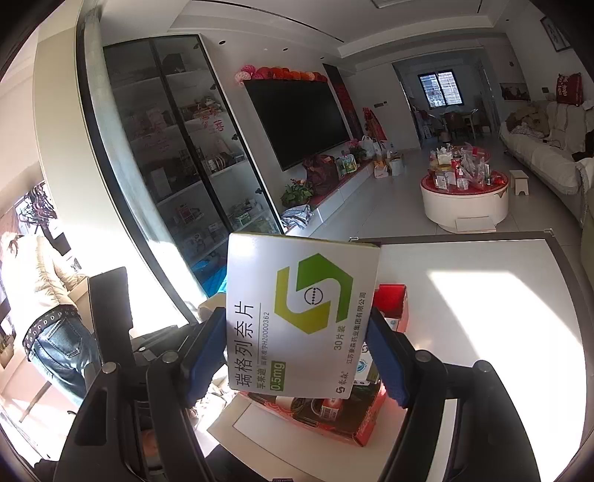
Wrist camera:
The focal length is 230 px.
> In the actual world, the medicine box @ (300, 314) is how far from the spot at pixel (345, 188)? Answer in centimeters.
Just about 282.5 cm.
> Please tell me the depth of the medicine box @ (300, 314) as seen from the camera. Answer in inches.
I'd say 3.9 in.
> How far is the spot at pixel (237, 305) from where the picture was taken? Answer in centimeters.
Somewhere near 10.1 cm.
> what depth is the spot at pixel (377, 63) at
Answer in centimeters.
Roughly 343.4 cm from the viewpoint.
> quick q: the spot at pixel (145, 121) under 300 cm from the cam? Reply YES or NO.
YES
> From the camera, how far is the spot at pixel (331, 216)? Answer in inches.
It's roughly 99.5 in from the lens.
